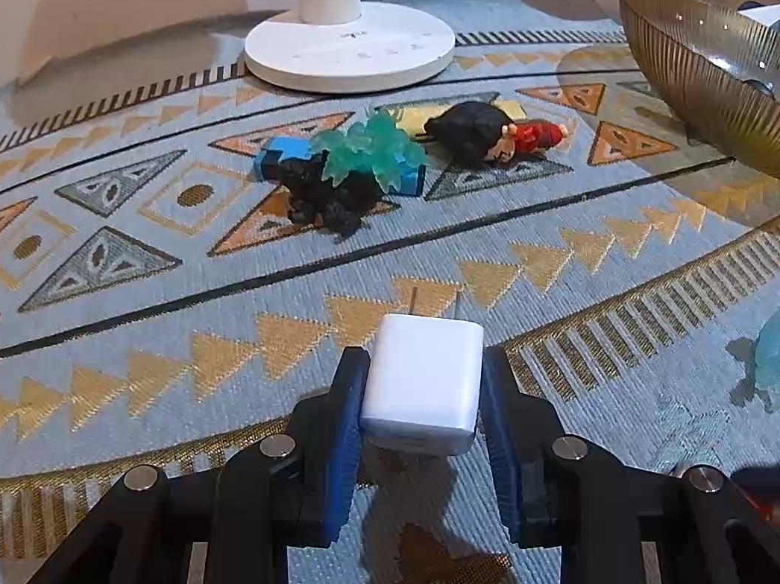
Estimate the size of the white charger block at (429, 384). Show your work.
Real span ≈ 2.6 cm
Edge pixels: (367, 378), (479, 390)
Span in pixels = √((479 - 367)² + (390 - 378)²) = 113 px
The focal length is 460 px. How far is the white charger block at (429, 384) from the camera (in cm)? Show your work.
Distance from the camera = focal length × real span / span in pixels = 460 × 2.6 / 113 = 10.6 cm
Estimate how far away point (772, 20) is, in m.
0.381
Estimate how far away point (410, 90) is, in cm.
28.6
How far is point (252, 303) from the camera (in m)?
0.164
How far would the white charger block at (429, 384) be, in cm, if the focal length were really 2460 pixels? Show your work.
Distance from the camera = focal length × real span / span in pixels = 2460 × 2.6 / 113 = 56.6 cm
